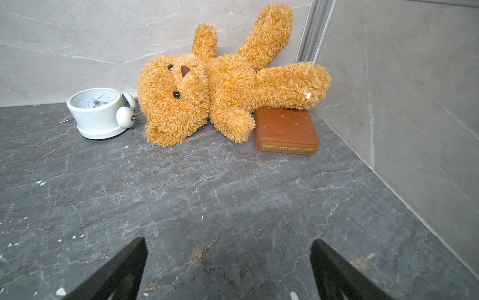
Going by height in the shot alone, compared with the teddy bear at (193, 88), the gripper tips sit lower.
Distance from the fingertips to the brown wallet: 21.6 cm.
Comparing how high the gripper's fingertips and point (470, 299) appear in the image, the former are higher.
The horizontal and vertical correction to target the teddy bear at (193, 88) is 5.7 cm to the left and 5.4 cm up.
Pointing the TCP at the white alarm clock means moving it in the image up.
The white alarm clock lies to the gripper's left.
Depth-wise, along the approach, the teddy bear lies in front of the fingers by 19.7 cm.
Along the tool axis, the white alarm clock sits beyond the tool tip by 19.0 cm.
